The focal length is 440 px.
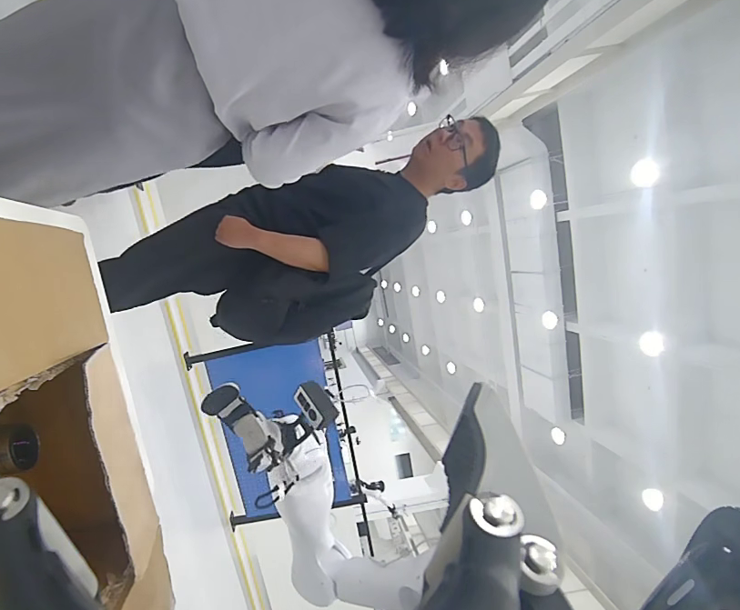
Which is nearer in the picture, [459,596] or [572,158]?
[459,596]

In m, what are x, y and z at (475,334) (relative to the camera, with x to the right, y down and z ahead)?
(1.441, 0.426, 6.582)

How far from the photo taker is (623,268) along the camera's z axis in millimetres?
5112

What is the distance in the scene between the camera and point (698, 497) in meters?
4.31

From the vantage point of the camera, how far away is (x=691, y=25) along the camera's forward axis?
182.93 inches

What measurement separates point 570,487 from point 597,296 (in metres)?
2.27

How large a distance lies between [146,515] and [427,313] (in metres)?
6.72

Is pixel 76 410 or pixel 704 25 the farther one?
pixel 704 25

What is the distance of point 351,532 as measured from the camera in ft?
11.44

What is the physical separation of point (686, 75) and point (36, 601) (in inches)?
228.07

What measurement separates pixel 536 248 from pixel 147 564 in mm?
6081

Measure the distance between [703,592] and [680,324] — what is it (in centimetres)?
479.1

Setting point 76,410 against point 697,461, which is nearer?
point 76,410

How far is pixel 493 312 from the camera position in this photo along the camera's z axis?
641.2 cm

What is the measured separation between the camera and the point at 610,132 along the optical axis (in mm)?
5303

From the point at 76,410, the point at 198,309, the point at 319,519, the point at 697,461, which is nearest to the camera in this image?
the point at 76,410

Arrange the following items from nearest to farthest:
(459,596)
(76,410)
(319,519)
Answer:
1. (459,596)
2. (76,410)
3. (319,519)

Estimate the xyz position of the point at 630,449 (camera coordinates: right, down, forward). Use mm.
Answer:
(2642, 1487, 4901)

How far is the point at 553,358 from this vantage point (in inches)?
227.72

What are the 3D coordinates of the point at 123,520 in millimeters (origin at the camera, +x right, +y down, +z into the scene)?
(-224, 199, 343)

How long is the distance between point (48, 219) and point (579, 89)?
609.0cm

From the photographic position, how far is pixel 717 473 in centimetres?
421.1

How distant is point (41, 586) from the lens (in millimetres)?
51
